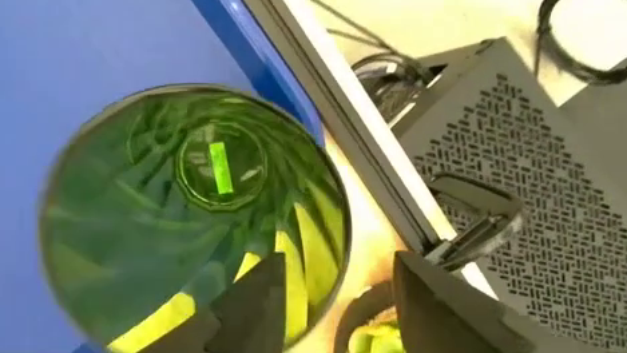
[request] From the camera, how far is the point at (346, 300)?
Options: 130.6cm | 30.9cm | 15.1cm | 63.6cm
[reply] 30.9cm
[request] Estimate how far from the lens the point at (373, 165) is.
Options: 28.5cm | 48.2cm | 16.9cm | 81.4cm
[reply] 28.5cm
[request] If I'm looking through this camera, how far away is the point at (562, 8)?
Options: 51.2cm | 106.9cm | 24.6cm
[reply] 106.9cm
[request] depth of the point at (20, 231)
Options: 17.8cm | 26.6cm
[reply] 26.6cm
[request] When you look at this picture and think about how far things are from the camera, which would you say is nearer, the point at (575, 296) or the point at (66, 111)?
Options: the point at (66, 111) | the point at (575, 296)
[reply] the point at (66, 111)
